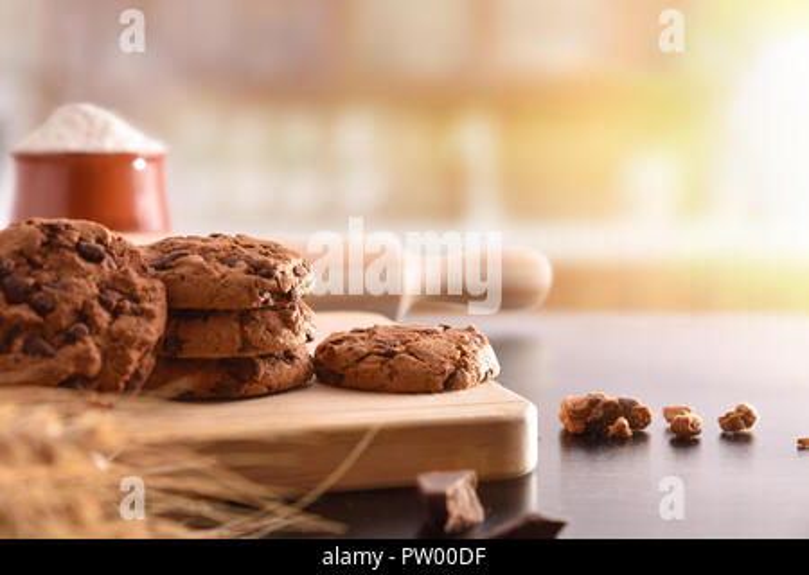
Operator: The chocolate chip cookie at (x=407, y=358) — real length? Tell me briefly.
Robot: Best guess, 6.4 centimetres.
Operator: Is the chocolate chunk at (x=529, y=529) farther from the camera than the terracotta bowl, or is it the other way around? Answer in a sentence.
Robot: The terracotta bowl is further away.
Operator: Tell me the distance from the viewpoint to the chocolate chip cookie at (x=407, y=358). Tell me briefly.
Robot: 53.5 centimetres or so.
Operator: What distance separates the wooden rolling pin from the camera? Tell me briefly.
Robot: 74.8 centimetres or so.
